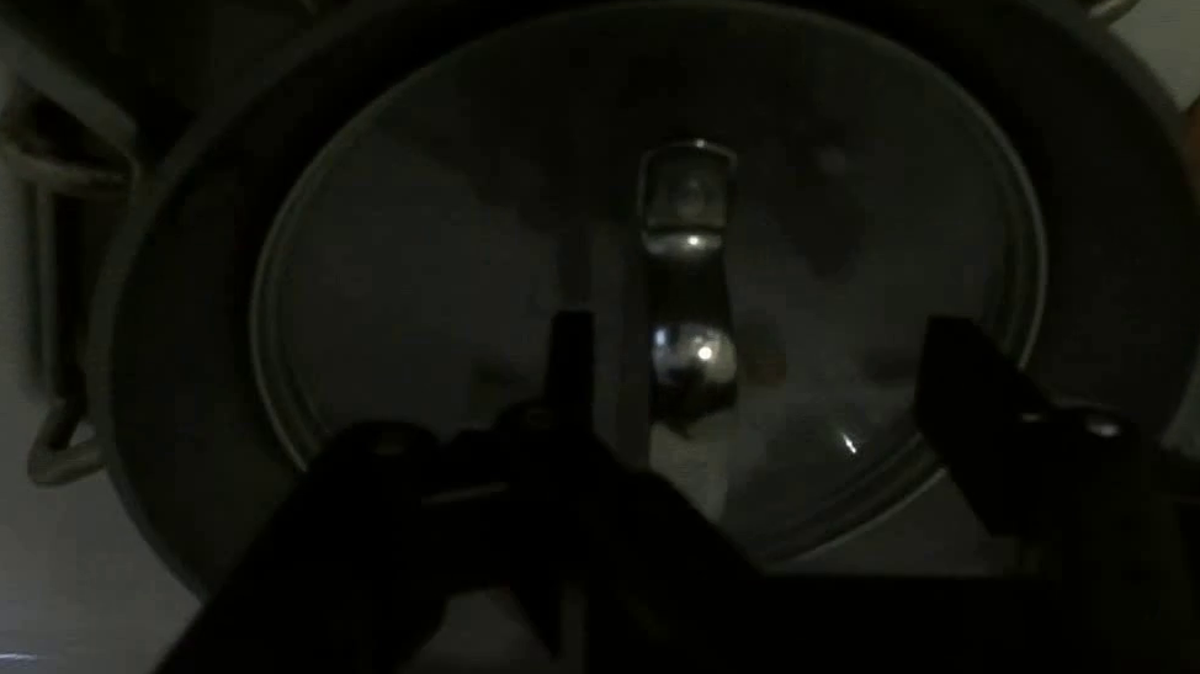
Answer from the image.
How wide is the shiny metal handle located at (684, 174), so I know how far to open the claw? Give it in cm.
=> ~1.4 centimeters
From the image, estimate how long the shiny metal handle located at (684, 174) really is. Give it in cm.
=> ~4.9 centimeters
